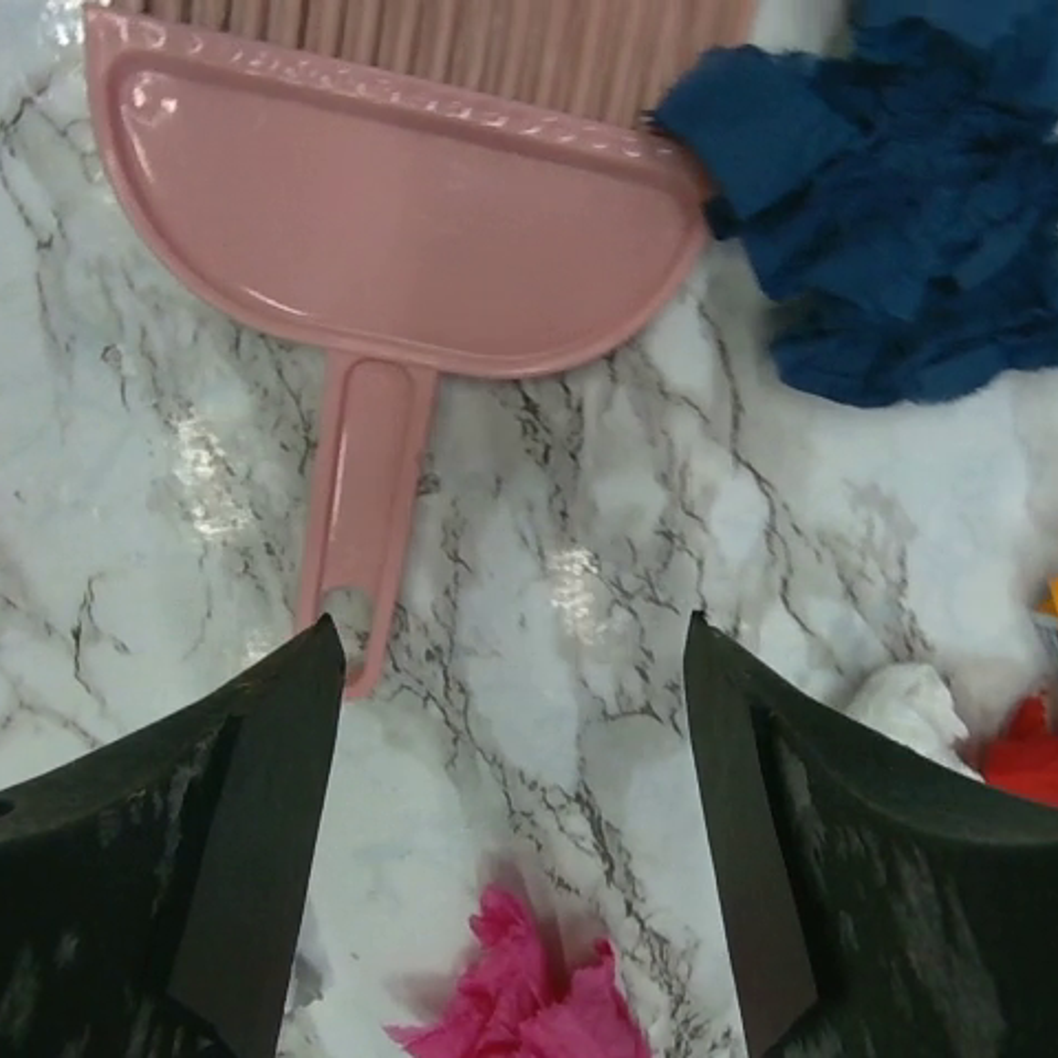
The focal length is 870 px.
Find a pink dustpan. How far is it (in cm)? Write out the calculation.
Position in the image: (424, 230)
Endpoints: (270, 332), (679, 156)
Size in the image = √((679 − 270)² + (332 − 156)²) = 445 px
Actual size ≈ 8.8 cm
Distance from the camera = focal length × actual size ÷ size in the image = 870 × 8.8 ÷ 445 = 17.2 cm
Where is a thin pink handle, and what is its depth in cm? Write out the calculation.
Position in the image: (375, 417)
Endpoints: (310, 520), (410, 534)
Size in the image = √((410 − 310)² + (534 − 520)²) = 101 px
Actual size ≈ 2.2 cm
Distance from the camera = focal length × actual size ÷ size in the image = 870 × 2.2 ÷ 101 = 19.0 cm
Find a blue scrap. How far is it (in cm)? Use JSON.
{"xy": [900, 186], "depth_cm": 16.2}
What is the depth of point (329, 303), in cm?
17.5
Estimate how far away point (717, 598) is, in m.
0.207
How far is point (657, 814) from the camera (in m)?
0.226
